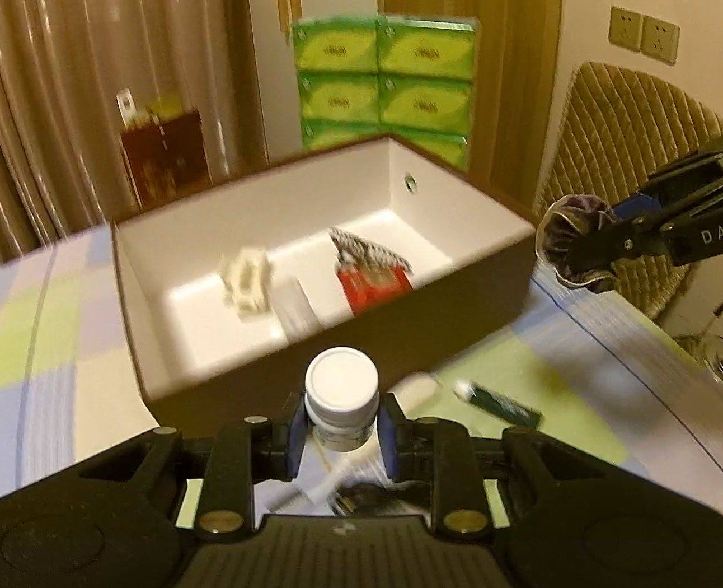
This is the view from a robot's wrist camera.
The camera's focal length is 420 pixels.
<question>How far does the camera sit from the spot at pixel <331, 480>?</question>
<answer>Approx. 27.7 cm</answer>
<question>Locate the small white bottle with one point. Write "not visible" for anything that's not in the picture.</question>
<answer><342, 392></answer>
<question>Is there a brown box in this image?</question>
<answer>Yep</answer>
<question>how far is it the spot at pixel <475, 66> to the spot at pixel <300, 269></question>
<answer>Approx. 34.4 cm</answer>
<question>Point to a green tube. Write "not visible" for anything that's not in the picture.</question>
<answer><503, 405></answer>
